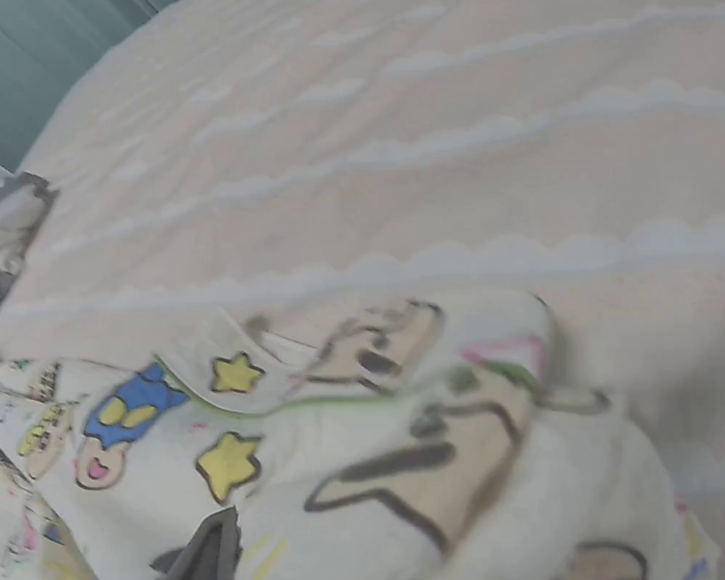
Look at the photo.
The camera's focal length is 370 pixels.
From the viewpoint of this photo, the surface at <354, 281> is 16.0 centimetres away.
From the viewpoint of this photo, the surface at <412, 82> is 21.0 centimetres away.
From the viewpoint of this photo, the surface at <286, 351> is 15.3 centimetres away.
